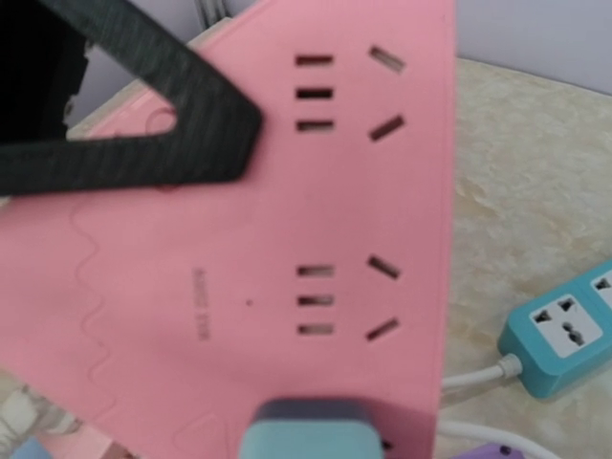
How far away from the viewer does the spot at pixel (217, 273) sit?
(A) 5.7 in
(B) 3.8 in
B
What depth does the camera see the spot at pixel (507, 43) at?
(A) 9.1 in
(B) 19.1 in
B
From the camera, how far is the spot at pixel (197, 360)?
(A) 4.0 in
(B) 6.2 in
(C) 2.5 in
A
